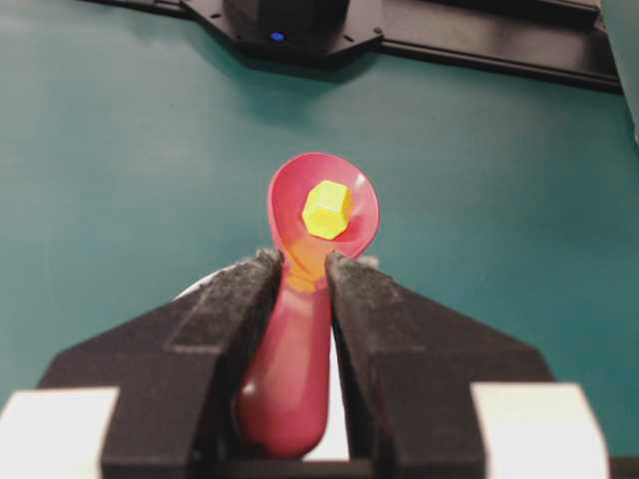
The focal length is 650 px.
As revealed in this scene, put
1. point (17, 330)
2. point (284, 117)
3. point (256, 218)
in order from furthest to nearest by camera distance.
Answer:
point (284, 117)
point (256, 218)
point (17, 330)

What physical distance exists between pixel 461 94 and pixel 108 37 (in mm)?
338

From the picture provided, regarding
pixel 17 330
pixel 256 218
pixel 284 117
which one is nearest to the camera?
pixel 17 330

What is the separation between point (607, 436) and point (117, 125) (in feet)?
1.36

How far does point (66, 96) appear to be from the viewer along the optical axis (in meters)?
0.52

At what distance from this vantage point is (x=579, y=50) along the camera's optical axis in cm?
73.6

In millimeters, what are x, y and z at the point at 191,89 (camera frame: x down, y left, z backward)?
(-138, 107, -560)

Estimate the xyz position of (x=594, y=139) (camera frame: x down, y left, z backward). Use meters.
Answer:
(-0.107, -0.272, -0.633)

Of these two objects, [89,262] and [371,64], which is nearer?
[89,262]

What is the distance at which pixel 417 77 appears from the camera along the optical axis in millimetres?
645

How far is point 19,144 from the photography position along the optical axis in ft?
1.56

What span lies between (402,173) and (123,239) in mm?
234

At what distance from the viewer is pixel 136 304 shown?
40.2cm

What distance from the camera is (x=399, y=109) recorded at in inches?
23.66

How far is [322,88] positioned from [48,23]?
10.02 inches

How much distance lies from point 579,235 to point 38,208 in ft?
1.36

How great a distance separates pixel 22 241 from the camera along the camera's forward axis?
0.42 m

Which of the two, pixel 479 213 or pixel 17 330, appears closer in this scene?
pixel 17 330

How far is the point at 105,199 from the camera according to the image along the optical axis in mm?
456

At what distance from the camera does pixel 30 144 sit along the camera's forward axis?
18.81 inches

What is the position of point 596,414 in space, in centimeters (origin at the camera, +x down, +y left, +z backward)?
(10.6, -18.0, -41.5)

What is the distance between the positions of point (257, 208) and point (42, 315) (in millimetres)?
167

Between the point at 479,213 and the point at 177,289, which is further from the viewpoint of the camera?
the point at 479,213
